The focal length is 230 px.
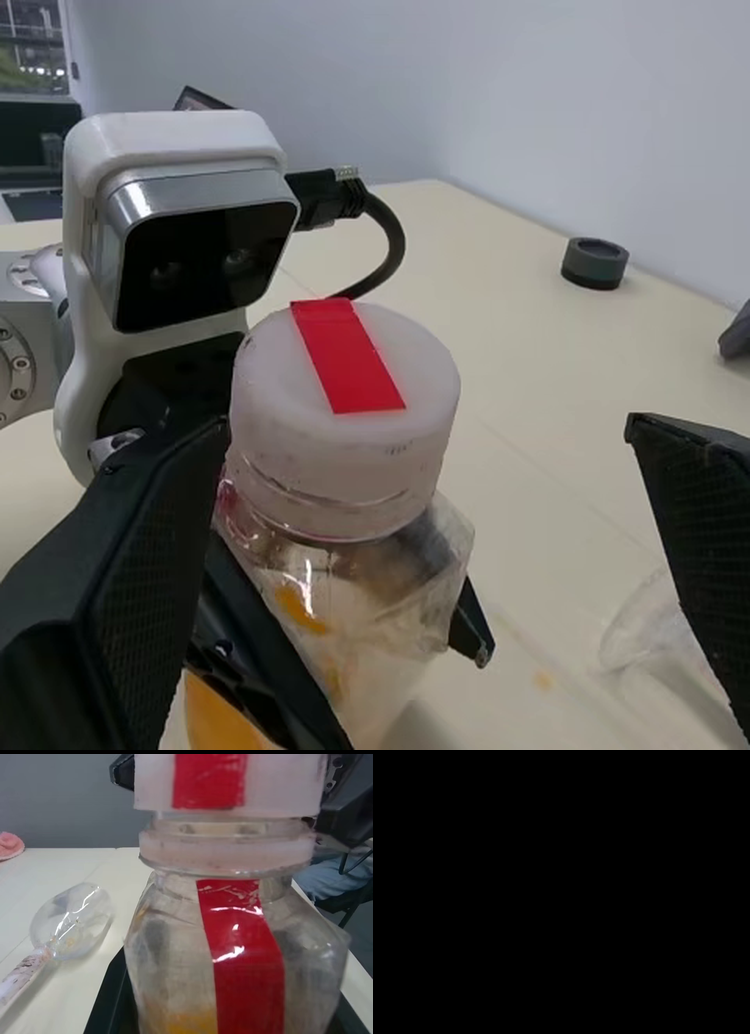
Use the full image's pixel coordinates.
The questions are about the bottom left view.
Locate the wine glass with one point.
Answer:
[72, 919]

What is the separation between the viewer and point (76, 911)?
0.269 m

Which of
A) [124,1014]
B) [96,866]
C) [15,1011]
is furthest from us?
[96,866]

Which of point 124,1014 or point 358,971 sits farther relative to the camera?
point 358,971

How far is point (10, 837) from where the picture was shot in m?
0.681

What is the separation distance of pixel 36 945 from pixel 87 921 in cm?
5.9

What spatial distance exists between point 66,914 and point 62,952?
42 millimetres

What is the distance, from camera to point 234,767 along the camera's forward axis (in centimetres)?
7.0

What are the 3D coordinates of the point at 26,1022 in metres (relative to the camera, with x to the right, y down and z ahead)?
(-0.146, 0.117, 0.205)

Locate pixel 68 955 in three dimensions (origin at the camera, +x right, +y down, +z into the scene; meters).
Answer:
(-0.134, 0.069, 0.254)

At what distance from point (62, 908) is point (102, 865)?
11.89 inches

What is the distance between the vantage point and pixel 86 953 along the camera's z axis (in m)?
0.284

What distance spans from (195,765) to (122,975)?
0.067 meters

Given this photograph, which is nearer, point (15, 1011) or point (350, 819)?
point (350, 819)

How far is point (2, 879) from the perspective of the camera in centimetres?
50.0

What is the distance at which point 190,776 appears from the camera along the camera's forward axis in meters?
0.072

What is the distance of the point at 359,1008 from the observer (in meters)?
0.210

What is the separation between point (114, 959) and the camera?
0.238 feet
